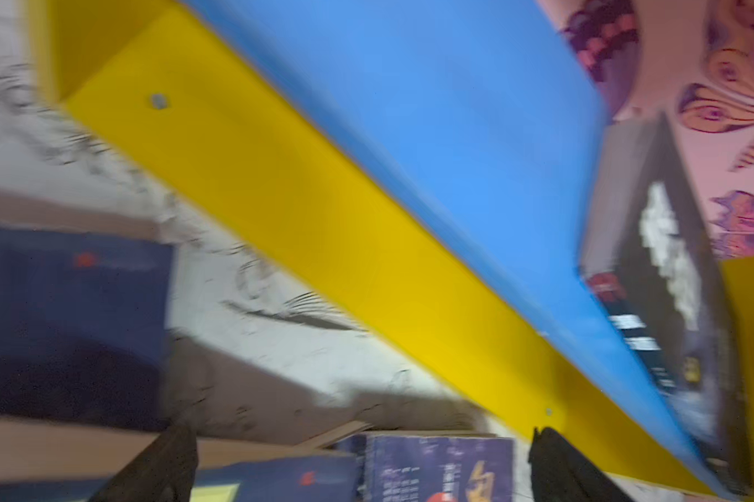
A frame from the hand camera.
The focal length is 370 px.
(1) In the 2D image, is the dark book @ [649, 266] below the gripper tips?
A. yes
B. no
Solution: B
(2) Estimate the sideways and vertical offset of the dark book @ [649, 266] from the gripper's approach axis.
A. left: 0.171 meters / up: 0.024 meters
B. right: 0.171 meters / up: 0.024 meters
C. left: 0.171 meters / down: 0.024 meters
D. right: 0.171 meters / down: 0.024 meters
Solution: D
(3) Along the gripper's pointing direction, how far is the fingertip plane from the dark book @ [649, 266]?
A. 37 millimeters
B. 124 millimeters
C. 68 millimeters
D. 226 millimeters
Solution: B
